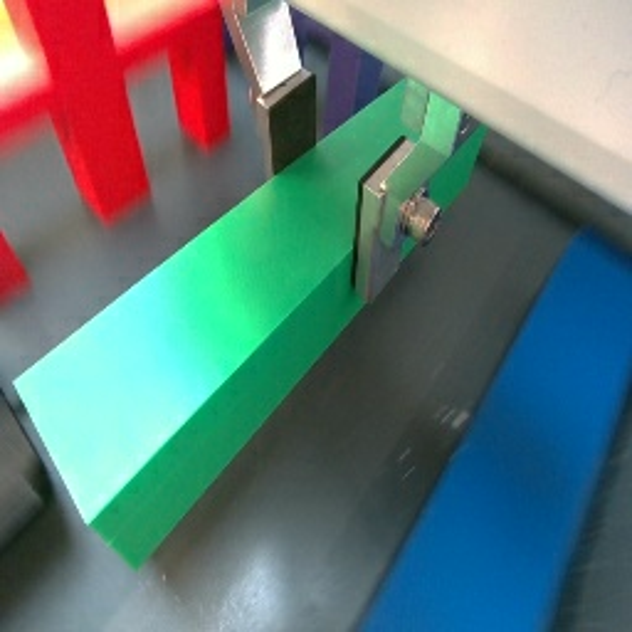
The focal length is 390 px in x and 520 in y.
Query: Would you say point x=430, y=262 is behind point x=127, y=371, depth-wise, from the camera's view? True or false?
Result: True.
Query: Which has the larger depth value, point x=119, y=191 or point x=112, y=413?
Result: Point x=119, y=191.
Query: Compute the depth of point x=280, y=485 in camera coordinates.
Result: 6.2 in.
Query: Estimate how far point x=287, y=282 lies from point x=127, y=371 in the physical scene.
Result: 2.0 in.
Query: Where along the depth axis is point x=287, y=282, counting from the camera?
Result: 4.9 in.
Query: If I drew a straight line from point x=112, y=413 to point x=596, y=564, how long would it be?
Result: 6.7 in.
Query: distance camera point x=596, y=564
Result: 5.5 in.
